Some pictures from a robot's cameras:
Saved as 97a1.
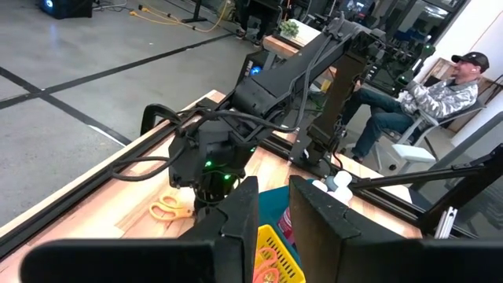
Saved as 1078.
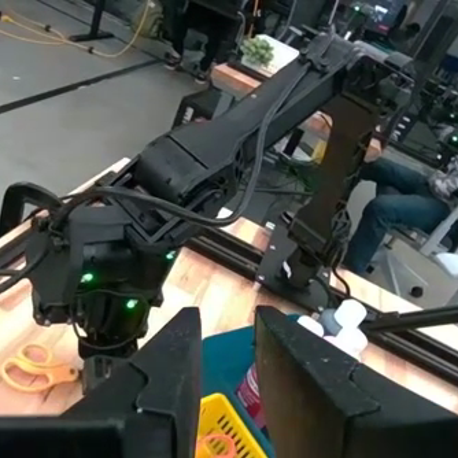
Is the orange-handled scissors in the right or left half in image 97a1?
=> left
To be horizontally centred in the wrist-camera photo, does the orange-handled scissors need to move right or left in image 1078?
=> right
